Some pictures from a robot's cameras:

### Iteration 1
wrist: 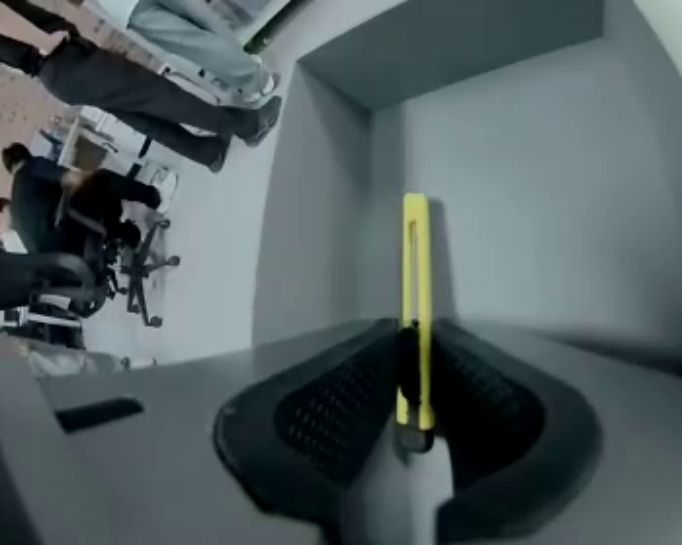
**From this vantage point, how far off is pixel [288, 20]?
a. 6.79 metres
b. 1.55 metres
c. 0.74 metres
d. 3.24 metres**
b. 1.55 metres

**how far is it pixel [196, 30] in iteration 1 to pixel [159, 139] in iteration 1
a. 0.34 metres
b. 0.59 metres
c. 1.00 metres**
b. 0.59 metres


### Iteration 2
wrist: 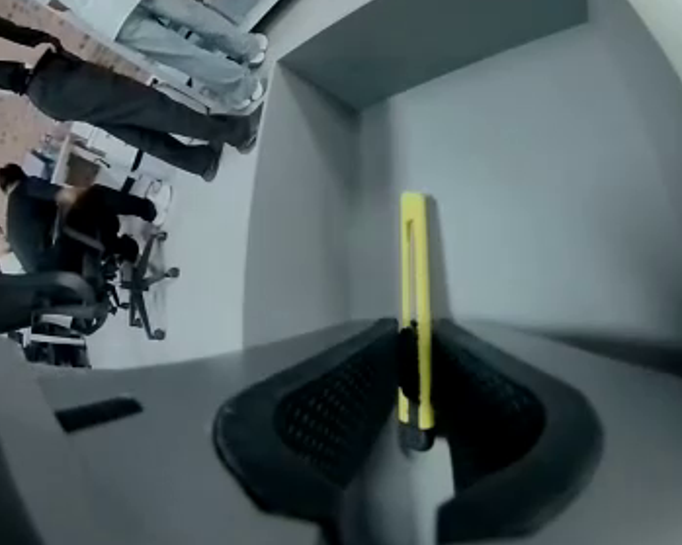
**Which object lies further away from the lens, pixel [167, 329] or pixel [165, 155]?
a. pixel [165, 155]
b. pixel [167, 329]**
b. pixel [167, 329]

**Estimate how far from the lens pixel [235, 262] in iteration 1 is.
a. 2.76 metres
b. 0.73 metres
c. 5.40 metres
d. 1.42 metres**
d. 1.42 metres

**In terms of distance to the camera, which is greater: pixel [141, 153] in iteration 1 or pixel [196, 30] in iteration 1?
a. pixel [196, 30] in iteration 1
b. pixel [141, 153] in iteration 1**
b. pixel [141, 153] in iteration 1

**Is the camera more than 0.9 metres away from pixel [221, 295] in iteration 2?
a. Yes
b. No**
a. Yes

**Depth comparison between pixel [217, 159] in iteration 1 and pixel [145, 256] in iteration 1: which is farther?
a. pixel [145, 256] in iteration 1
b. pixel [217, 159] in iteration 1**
a. pixel [145, 256] in iteration 1

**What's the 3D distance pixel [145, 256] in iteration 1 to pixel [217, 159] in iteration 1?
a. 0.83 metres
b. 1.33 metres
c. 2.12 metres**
a. 0.83 metres

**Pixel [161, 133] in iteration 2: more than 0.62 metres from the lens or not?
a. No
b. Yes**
b. Yes

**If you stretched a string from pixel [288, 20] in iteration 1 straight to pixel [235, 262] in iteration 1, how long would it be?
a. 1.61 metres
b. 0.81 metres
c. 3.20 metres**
a. 1.61 metres

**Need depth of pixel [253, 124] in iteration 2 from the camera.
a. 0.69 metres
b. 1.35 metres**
b. 1.35 metres

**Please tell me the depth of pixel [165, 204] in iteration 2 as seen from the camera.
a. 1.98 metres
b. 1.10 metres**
a. 1.98 metres

